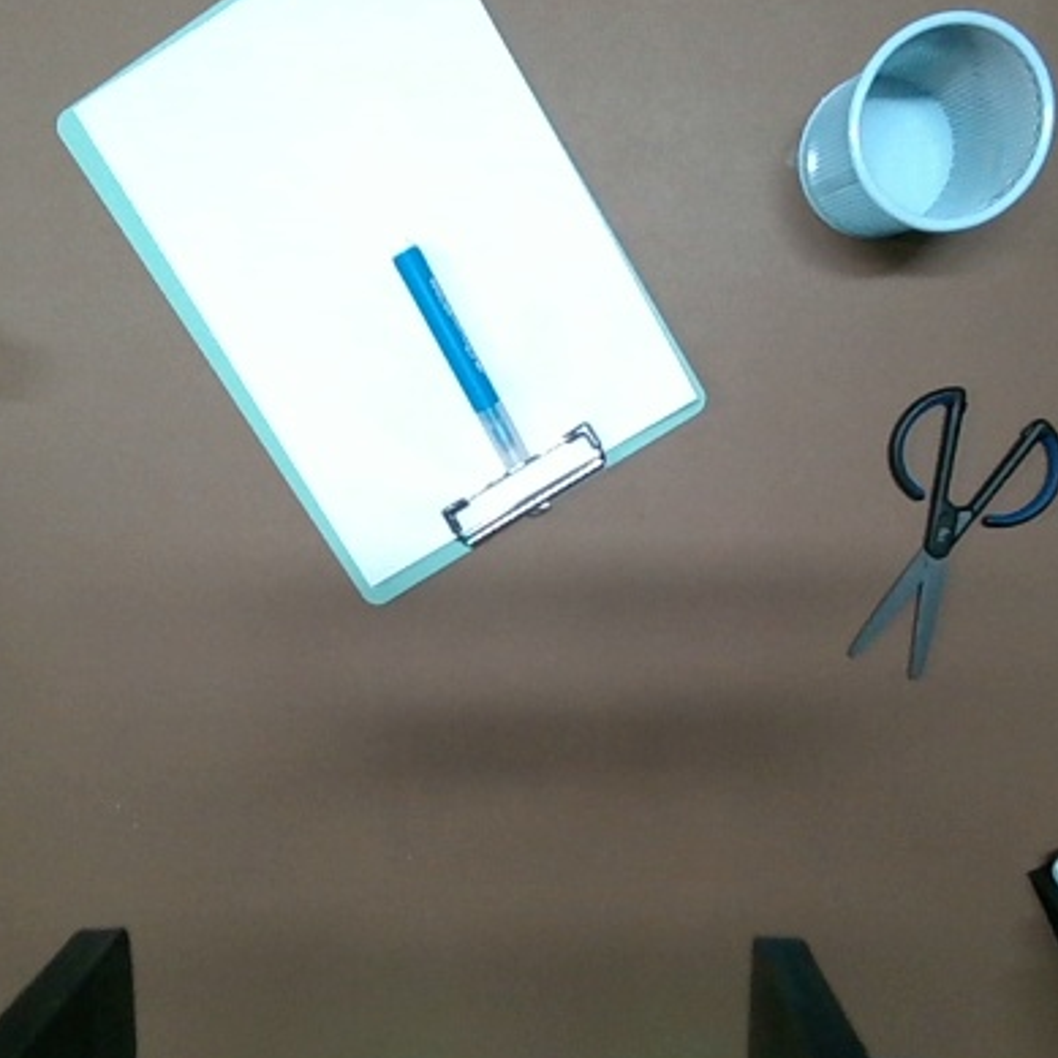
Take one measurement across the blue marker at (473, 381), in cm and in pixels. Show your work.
Real size ≈ 12.7 cm
Opposite edges: (404, 251), (518, 464)
Size in pixels = √((518 − 404)² + (464 − 251)²) = 242 px
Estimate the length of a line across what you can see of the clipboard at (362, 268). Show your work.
Real size ≈ 22.1 cm
Opposite edges: (212, 367), (558, 140)
Size in pixels = √((558 − 212)² + (367 − 140)²) = 414 px
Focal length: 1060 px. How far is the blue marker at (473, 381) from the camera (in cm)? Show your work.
Distance from the camera = focal length × real size / size in pixels = 1060 × 12.7 / 242 = 55.6 cm
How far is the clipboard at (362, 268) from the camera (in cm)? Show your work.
Distance from the camera = focal length × real size / size in pixels = 1060 × 22.1 / 414 = 56.6 cm
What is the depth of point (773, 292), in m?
0.563
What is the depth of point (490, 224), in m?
0.556
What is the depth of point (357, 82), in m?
0.543
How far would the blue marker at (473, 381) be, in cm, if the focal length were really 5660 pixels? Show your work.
Distance from the camera = focal length × real size / size in pixels = 5660 × 12.7 / 242 = 297.0 cm
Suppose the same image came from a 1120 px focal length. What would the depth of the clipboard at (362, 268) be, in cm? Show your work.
Distance from the camera = focal length × real size / size in pixels = 1120 × 22.1 / 414 = 59.8 cm
